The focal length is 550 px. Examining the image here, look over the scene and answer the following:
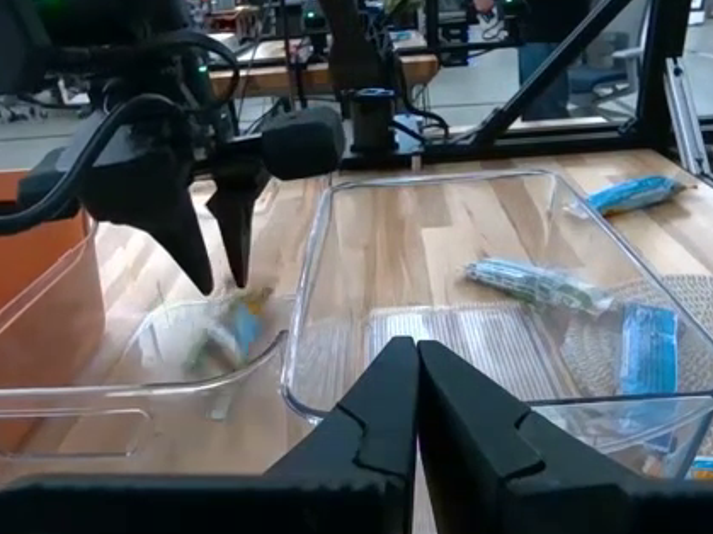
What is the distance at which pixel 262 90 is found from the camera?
4.386 ft

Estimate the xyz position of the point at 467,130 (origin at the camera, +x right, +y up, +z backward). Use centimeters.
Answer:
(14.4, 17.8, -71.4)

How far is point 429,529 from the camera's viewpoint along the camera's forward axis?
24.8 cm

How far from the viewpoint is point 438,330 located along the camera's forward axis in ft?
1.27

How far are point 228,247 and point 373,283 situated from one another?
14.9cm

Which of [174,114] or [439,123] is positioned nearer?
[174,114]

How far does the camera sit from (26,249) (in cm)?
43.4

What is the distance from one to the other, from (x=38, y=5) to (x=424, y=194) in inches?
17.78

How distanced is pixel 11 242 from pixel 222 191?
0.22 meters

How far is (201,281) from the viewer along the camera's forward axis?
0.36 metres

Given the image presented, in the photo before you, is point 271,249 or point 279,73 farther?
point 279,73

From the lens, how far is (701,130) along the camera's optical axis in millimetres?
678

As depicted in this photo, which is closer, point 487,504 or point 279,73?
point 487,504

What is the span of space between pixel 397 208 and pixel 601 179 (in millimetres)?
235

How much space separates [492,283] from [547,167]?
0.953 feet

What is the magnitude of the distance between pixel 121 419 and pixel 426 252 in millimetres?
281

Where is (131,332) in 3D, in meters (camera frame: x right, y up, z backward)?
(-0.172, -0.050, -0.428)

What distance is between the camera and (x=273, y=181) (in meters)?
0.72

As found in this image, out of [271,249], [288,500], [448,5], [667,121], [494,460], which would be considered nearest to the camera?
[288,500]

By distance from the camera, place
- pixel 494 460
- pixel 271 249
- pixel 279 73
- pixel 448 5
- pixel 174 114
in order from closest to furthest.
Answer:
pixel 494 460, pixel 174 114, pixel 271 249, pixel 279 73, pixel 448 5

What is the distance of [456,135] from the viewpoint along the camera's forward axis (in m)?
0.71

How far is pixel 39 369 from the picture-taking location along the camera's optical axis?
34.1 centimetres

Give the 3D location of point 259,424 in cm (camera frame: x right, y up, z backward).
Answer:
(-5.7, -9.2, -32.4)
